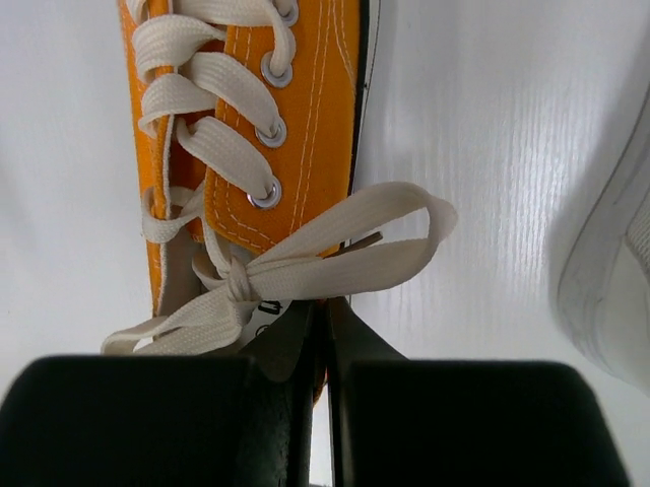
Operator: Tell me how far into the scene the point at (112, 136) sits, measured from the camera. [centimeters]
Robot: 22.6 centimeters or so.
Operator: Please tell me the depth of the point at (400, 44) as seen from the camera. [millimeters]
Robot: Close to 178 millimeters.
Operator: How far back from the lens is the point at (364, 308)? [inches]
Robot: That's 8.7 inches.
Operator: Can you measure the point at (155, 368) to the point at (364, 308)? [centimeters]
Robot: Close to 19.1 centimeters.
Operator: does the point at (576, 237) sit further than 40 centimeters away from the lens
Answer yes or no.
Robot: No.
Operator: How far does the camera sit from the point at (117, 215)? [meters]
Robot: Approximately 0.241 meters.
